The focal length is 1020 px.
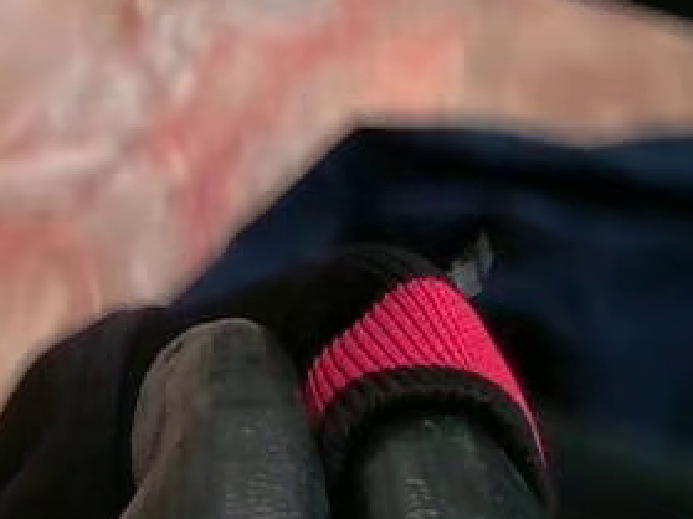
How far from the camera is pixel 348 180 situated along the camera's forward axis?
37.1cm

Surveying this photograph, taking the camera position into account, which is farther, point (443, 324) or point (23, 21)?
point (23, 21)

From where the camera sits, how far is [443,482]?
6.7cm

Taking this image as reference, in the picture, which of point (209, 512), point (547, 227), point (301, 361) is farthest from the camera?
point (547, 227)

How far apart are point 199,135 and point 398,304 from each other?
14.87 inches

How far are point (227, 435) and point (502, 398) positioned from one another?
0.069 feet

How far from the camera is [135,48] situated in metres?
0.52

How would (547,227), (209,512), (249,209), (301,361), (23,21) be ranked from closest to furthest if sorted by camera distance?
(209,512) → (301,361) → (547,227) → (249,209) → (23,21)

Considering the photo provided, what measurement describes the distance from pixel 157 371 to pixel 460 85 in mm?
399

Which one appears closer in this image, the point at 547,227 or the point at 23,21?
the point at 547,227

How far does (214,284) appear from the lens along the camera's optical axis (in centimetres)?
36.1

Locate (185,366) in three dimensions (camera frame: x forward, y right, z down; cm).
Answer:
(8.0, -1.3, 0.9)

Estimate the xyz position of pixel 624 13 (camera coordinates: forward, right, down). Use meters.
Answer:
(0.511, 0.133, -0.119)

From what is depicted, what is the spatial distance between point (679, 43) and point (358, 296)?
43.9 cm

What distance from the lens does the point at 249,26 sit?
52.6 cm

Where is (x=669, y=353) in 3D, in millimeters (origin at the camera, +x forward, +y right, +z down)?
(277, 84, 25)

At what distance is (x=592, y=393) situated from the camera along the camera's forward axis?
27.9 centimetres

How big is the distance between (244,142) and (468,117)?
0.10 meters

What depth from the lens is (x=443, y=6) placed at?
0.53 m

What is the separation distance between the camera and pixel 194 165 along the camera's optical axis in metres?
0.43

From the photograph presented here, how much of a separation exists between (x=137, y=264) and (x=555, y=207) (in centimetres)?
16.0

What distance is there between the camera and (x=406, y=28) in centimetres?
51.4
